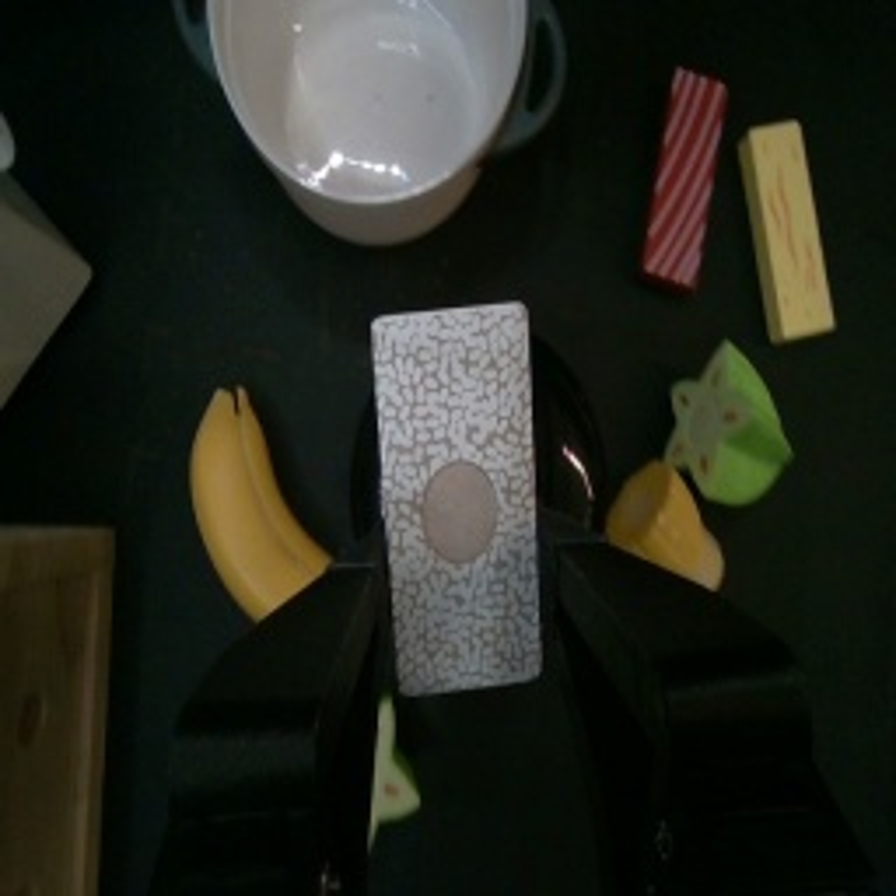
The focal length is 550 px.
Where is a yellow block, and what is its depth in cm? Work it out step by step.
Location: (771, 155)
Edges: (752, 237), (818, 226)
Apparent size = √((818 - 752)² + (237 - 226)²) = 67 px
Physical size ≈ 3.1 cm
Distance from the camera = focal length × physical size / apparent size = 550 × 3.1 / 67 = 25.4 cm
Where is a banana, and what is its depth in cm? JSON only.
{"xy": [264, 554], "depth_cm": 23.2}
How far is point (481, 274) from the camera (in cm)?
27.2
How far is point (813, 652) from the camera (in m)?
0.273
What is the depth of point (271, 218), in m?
0.268
